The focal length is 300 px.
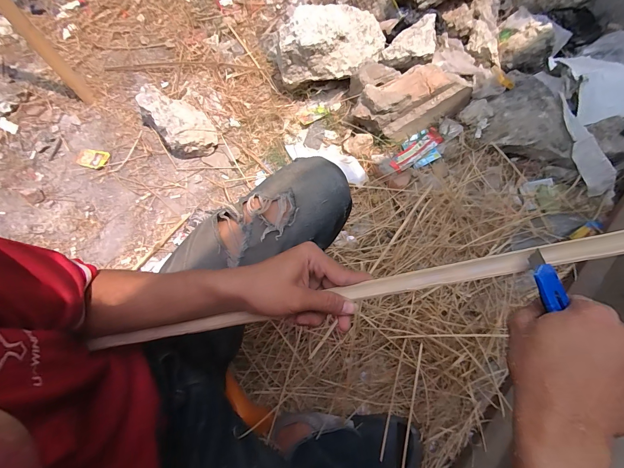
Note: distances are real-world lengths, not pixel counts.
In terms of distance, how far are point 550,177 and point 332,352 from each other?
33.34 inches

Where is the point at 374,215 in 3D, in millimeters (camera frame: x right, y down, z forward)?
(190, -56, 922)

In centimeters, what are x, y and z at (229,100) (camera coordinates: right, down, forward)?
(-30.3, -49.5, 112.2)

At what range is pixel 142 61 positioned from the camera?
3.840ft

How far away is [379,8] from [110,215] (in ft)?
3.946

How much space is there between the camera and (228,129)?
3.538 ft

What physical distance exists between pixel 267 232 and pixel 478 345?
0.600m

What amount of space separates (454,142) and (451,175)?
10.9cm

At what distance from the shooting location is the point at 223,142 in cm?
105.4

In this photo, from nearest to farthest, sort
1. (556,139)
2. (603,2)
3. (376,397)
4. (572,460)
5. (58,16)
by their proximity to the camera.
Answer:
(572,460) → (376,397) → (556,139) → (603,2) → (58,16)

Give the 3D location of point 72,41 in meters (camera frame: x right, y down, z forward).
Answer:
(-0.933, -0.751, 1.184)

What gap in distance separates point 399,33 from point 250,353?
3.644 feet

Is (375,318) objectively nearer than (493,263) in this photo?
No

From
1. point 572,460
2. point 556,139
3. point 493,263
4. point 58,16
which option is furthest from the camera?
point 58,16

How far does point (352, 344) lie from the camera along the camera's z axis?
74.8cm

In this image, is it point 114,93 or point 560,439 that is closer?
point 560,439

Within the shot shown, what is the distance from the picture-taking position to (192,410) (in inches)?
16.87

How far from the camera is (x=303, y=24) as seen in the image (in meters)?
0.928

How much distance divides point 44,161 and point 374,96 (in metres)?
1.107

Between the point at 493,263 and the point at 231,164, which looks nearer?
the point at 493,263

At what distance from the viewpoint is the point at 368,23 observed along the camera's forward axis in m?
1.026

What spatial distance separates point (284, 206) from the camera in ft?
1.278

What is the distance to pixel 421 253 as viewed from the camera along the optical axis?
82.8cm
